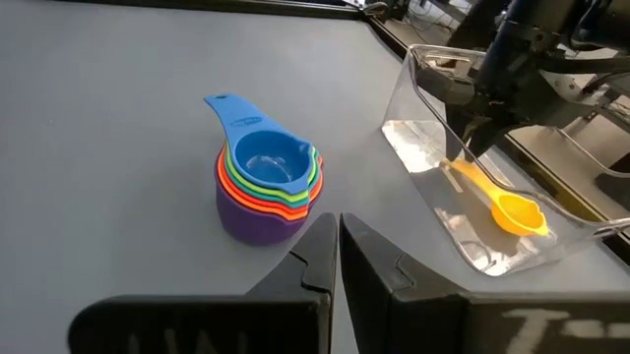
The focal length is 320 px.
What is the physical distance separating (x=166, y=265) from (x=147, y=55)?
0.29m

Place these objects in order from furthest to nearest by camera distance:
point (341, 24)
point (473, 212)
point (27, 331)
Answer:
point (341, 24), point (473, 212), point (27, 331)

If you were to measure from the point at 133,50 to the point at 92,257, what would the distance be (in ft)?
0.94

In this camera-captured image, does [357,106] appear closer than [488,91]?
No

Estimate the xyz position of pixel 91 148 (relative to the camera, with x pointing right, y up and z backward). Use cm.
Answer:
(-19.5, 2.5, -28.1)

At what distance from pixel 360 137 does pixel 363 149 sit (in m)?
0.02

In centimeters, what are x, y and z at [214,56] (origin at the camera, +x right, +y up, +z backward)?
(-13.3, 16.2, -43.2)

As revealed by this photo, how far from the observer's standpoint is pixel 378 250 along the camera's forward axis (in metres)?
0.08

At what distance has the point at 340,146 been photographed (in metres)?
0.37

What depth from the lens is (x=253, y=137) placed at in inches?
9.68

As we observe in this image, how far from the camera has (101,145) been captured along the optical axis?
288mm

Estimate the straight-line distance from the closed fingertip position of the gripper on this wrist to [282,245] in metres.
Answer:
0.16

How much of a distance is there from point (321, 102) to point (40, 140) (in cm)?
28.9

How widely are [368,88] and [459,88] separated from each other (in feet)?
0.62

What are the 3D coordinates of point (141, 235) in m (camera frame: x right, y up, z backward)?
(-0.127, -0.043, -0.239)

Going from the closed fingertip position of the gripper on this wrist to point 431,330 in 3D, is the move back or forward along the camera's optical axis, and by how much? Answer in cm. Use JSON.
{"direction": "back", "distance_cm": 6.2}

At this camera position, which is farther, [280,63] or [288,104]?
[280,63]

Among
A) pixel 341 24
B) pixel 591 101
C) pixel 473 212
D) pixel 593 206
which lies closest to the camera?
pixel 591 101

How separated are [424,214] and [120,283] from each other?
0.871 feet

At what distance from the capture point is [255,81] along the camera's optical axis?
1.359 feet

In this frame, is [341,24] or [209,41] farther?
[341,24]

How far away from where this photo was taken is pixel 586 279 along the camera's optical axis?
31.8 centimetres

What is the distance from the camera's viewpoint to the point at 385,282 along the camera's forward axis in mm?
65

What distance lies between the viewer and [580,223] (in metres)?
0.23

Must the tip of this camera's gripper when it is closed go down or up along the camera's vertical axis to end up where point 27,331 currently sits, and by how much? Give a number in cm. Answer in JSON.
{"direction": "down", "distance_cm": 7.0}

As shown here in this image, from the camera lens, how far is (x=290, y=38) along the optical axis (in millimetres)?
521

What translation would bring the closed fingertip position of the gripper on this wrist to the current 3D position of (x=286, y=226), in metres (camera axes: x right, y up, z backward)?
(-0.029, -0.016, -0.118)
